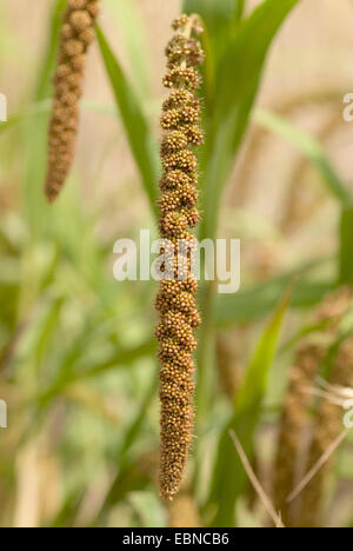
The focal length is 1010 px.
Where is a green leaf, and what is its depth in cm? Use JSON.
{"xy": [244, 423], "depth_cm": 45.3}
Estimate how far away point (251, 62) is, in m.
0.419
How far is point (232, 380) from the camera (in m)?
0.558
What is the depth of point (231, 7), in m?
0.409
